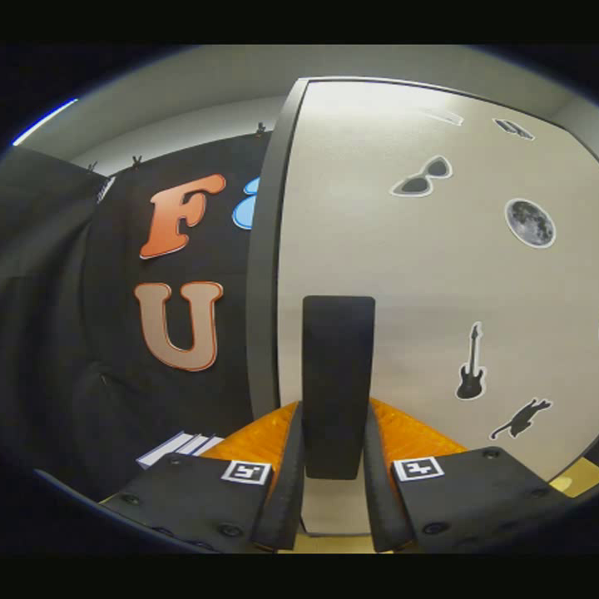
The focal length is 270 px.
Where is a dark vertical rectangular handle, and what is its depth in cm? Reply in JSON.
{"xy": [338, 314], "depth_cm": 11.8}
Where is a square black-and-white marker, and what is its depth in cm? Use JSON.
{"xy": [415, 468], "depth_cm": 6.6}
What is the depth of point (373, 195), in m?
0.156
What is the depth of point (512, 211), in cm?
14.8
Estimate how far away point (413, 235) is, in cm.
15.4
